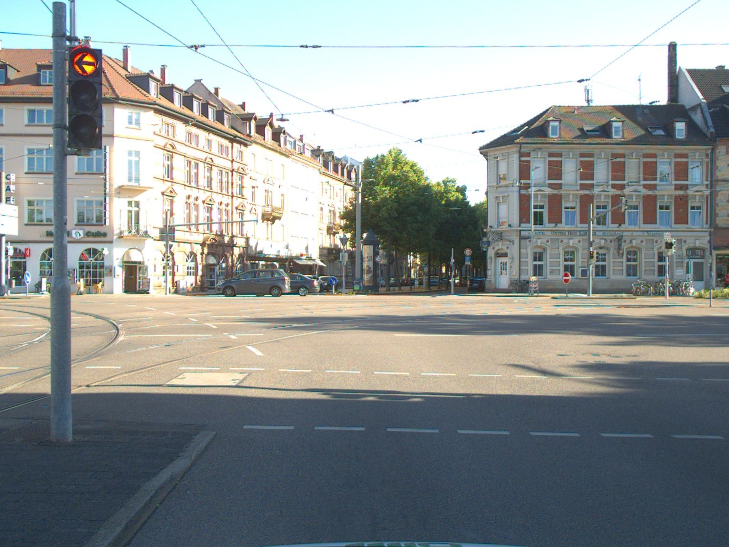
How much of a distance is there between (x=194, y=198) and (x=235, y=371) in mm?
57743

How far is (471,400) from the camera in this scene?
8.62 m

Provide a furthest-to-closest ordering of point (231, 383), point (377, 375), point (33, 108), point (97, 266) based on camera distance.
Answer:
point (97, 266), point (33, 108), point (377, 375), point (231, 383)

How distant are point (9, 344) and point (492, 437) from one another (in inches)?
424

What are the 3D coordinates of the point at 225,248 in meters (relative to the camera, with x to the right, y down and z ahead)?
(-13.50, -2.36, 71.60)

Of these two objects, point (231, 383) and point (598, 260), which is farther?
point (598, 260)

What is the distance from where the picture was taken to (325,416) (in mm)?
7532

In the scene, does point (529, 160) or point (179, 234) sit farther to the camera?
point (179, 234)

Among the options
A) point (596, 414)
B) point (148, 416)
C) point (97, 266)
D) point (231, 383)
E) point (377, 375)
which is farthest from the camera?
point (97, 266)

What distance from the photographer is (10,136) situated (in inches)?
2241

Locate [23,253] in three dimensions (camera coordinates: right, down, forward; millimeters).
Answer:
(-26417, -1488, 57034)

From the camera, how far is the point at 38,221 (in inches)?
2256

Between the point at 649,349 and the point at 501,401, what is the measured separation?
6.98m

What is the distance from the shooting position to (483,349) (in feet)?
45.9

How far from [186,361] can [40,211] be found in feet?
169

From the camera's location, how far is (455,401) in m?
8.55

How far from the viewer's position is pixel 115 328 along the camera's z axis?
18013mm

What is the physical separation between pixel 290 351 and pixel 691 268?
52890mm

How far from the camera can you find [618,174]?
5802 centimetres

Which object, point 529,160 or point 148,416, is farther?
point 529,160

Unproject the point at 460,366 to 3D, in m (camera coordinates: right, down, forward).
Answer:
(1.50, 1.38, 11.49)

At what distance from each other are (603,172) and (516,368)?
50308 millimetres

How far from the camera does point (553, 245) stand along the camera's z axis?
57.9 metres
